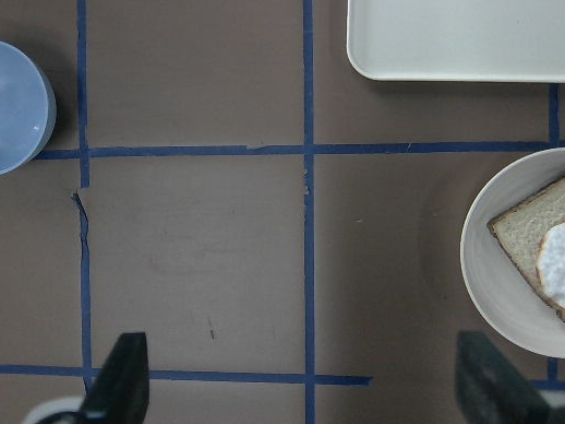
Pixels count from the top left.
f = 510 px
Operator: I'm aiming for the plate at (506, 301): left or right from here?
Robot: right
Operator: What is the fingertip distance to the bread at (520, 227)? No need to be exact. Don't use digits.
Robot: forty centimetres
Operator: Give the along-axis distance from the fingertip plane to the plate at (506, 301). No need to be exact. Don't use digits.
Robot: thirty-three centimetres
